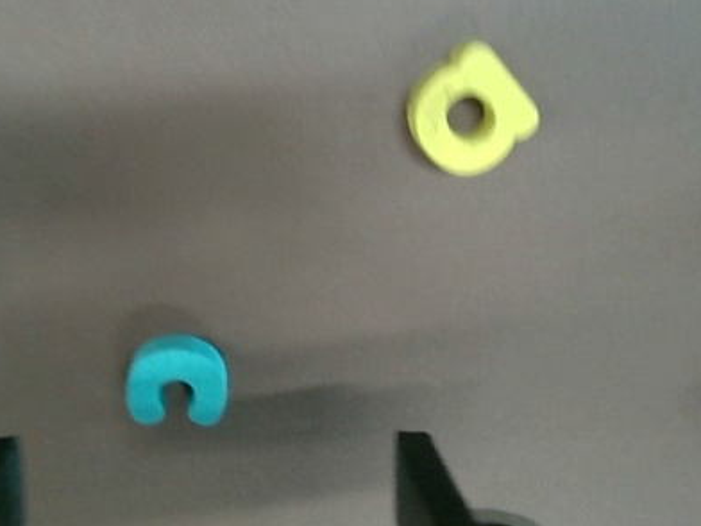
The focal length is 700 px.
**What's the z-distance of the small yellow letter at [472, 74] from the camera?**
0.15 metres, roughly.

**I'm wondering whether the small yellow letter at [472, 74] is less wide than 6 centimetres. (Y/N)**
Y

